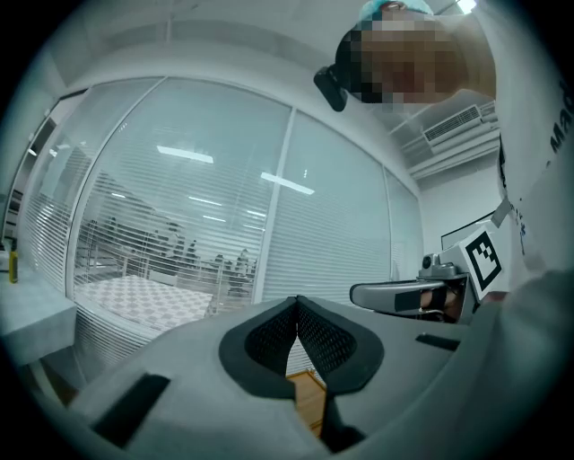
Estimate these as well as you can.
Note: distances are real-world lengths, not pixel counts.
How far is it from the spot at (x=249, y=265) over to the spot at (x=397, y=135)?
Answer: It comes to 2760 mm.
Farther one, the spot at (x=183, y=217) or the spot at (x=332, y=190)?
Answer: That's the spot at (x=332, y=190).
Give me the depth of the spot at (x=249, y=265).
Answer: Roughly 579 mm from the viewpoint.
